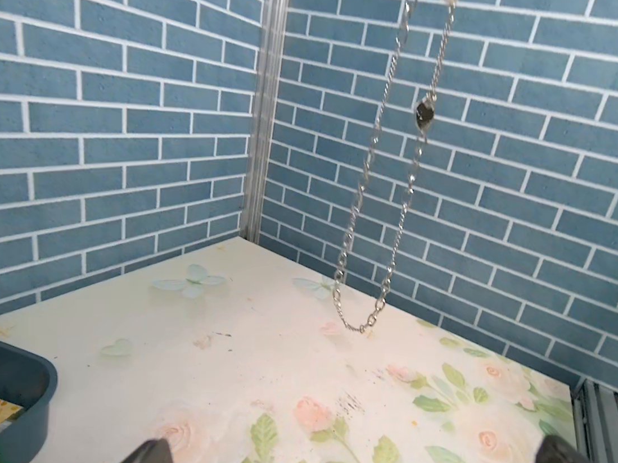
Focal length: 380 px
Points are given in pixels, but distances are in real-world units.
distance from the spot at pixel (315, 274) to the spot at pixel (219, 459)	0.418 meters
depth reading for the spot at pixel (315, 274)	0.768 meters
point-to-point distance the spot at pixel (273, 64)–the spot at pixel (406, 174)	0.355 meters
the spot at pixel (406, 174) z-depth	0.689 meters
